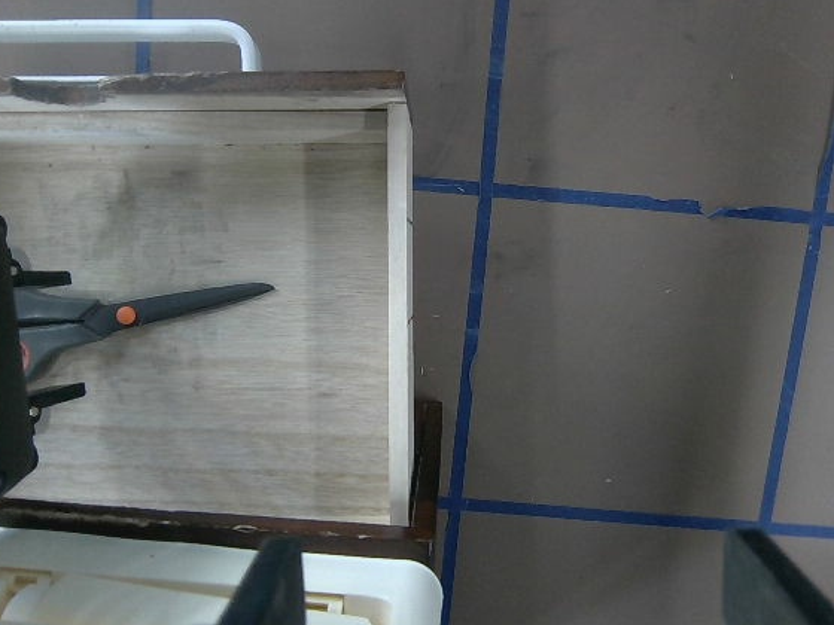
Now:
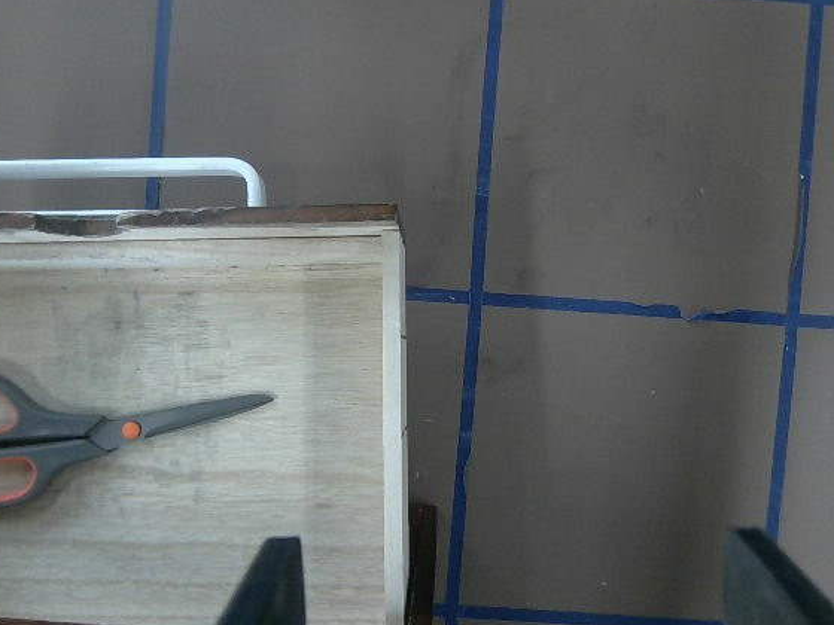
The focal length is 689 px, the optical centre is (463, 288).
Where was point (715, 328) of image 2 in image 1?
[736, 225]
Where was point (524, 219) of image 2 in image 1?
[540, 105]
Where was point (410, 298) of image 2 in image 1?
[417, 187]
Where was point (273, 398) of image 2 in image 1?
[273, 286]
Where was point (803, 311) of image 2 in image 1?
[830, 209]
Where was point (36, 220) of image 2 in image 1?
[12, 85]
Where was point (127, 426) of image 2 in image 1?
[122, 311]
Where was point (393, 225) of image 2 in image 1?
[400, 96]
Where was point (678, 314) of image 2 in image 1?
[698, 210]
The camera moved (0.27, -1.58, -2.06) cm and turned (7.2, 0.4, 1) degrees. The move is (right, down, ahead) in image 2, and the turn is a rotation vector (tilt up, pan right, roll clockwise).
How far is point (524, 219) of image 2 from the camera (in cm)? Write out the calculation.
Same point in image 1: (540, 105)
Lens distortion: small
Without the rotation = (540, 105) rotated by (-7.2, -0.4, -1) degrees = (531, 194)
Parallax in y = 194 − 219 = -25 px
Pixels from centre = 194 − 288 = -94 px
Depth = (focal length × move down − pixels from centre × move ahead) / parallax = (689 × (-1.58) − (-94) × (-2.06)) / (-25) = (-1088.62 − 193.64) / (-25) = -1282.26 / (-25) = 51.3 cm
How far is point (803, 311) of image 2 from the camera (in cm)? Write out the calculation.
Same point in image 1: (830, 209)
Lens distortion: small
Without the rotation = (830, 209) rotated by (-7.2, -0.4, -1) degrees = (821, 290)
Parallax in y = 290 − 311 = -21 px
Pixels from centre = 290 − 288 = 2 px
Depth = (focal length × move down − pixels from centre × move ahead) / parallax = (689 × (-1.58) − 2 × (-2.06)) / (-21) = (-1088.62 − (-4.12)) / (-21) = -1084.5 / (-21) = 51.6 cm
